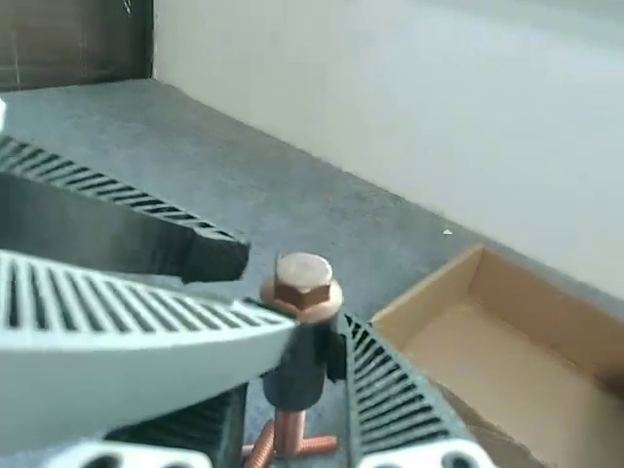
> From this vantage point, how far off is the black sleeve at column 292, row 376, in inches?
4.6 inches.
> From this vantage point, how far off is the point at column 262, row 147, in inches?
23.8 inches.
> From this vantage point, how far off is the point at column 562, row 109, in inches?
16.1 inches.
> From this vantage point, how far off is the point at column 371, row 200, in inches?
20.7 inches.
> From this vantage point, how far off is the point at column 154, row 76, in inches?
30.1 inches.
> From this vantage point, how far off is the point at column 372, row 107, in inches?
20.4 inches.
